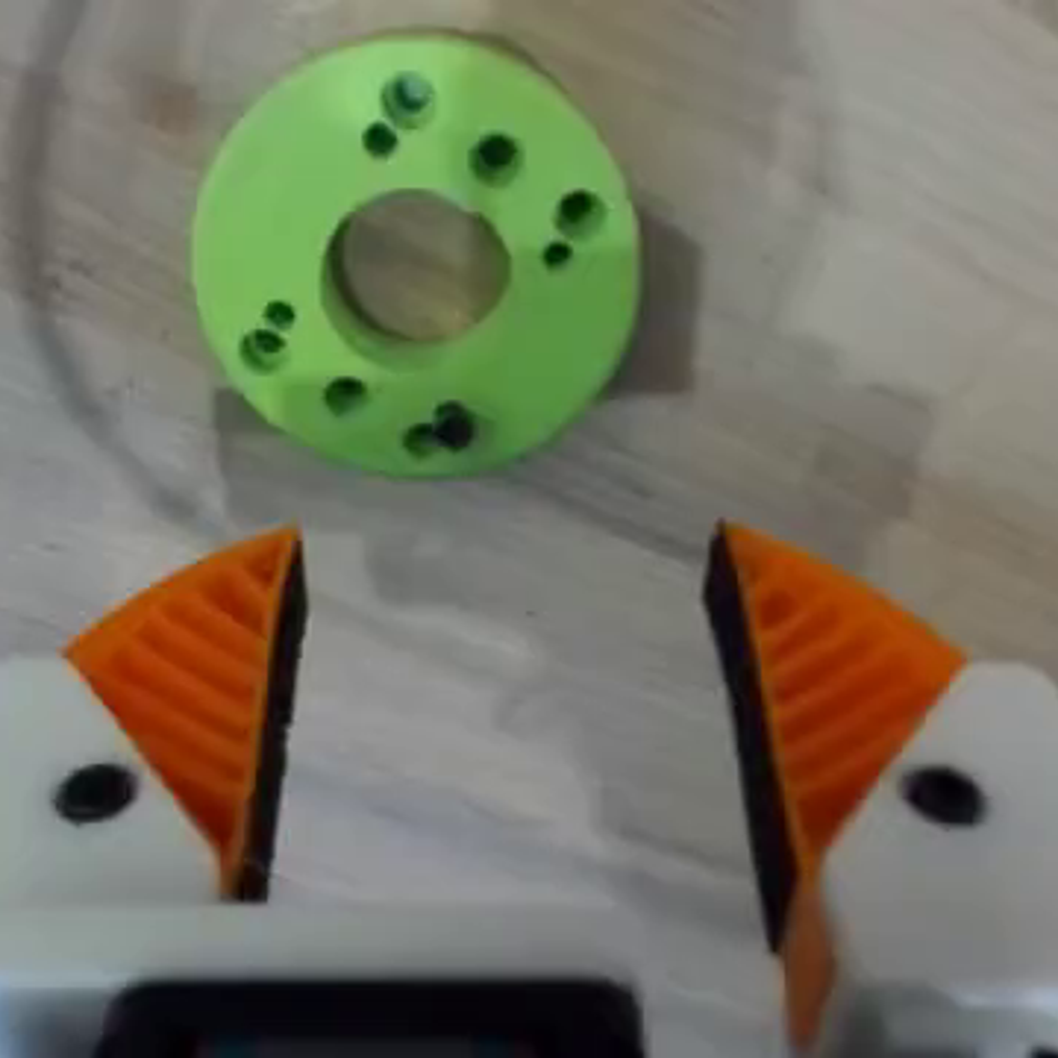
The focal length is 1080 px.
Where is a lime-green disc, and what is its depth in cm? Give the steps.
Position in the image: (277, 236)
Edge pixels: (257, 100), (575, 418)
Span in the image = sqrt((575 - 257)^2 + (418 - 100)^2) = 450 px
Physical span: about 8.7 cm
Distance from the camera = focal length * physical span / span in the image = 1080 * 8.7 / 450 = 20.9 cm
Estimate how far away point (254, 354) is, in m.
0.220
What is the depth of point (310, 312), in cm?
21.2
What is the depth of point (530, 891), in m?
0.326
